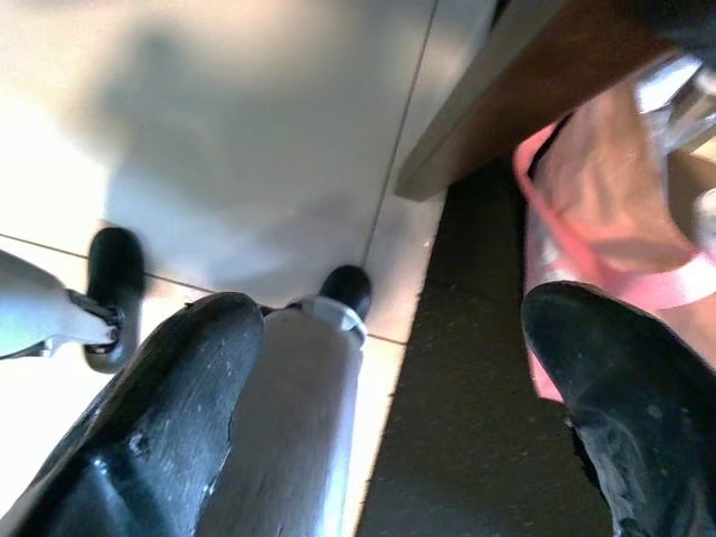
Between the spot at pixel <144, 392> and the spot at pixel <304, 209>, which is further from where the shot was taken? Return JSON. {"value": "spot at pixel <304, 209>"}
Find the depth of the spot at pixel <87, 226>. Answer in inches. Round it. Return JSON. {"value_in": 24}
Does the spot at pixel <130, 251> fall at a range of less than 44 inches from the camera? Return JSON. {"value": true}
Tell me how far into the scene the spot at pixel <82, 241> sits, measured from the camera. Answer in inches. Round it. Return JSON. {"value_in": 24}
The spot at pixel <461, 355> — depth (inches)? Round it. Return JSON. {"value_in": 24}
